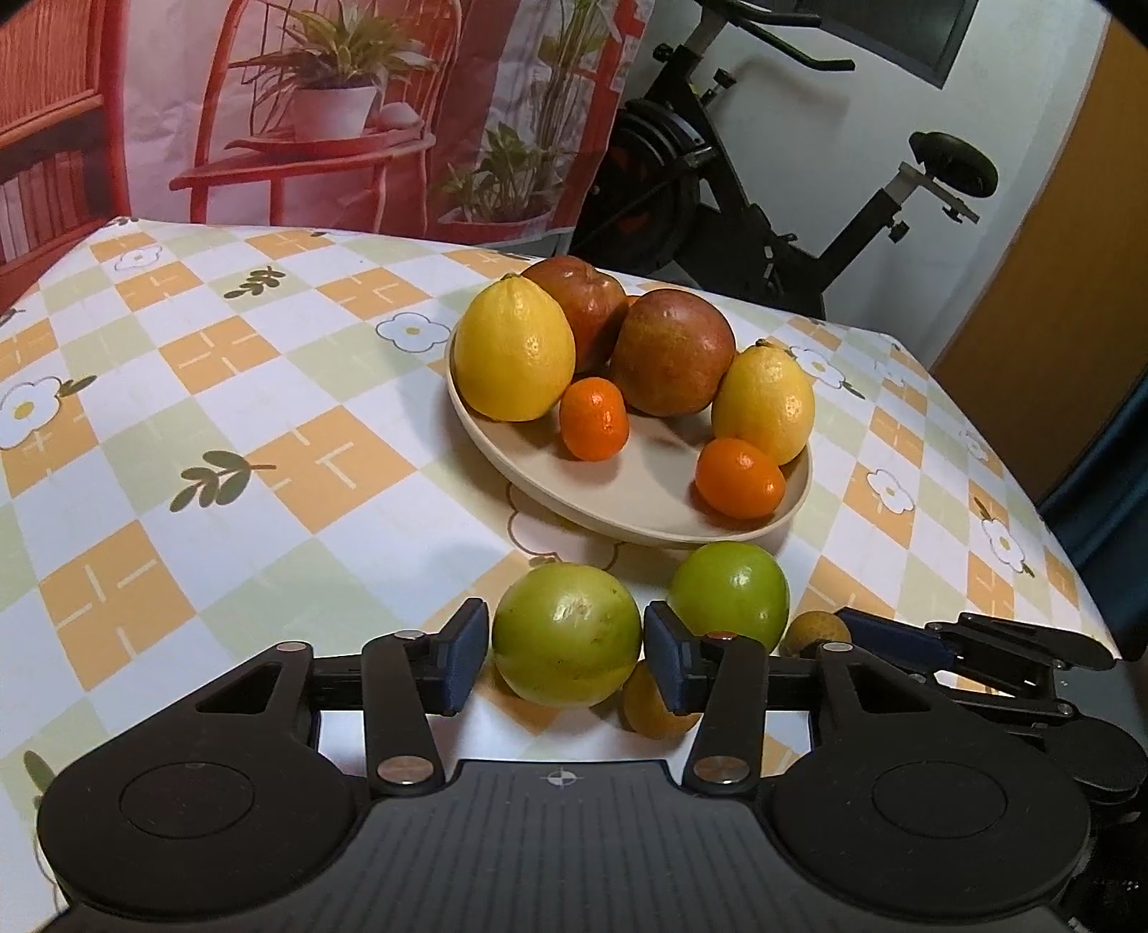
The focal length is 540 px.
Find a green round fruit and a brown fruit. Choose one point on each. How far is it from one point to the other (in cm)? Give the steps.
Green round fruit: pixel (567, 626), depth ≈ 14.6 cm
Brown fruit: pixel (675, 348), depth ≈ 24.7 cm
Gap in the image plane ≈ 11.7 cm
Depth gap = 24.7 - 14.6 = 10.1 cm
Distance = √(gap in the image plane² + depth gap²) = √(11.7² + 10.1²) = 15.5 cm
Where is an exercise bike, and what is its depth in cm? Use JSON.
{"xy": [643, 218], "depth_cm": 124.1}
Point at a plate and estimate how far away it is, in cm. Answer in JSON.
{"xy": [639, 497], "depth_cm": 24.9}
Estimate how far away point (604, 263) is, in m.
1.382
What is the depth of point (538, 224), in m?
1.160
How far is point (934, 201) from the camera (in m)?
0.987
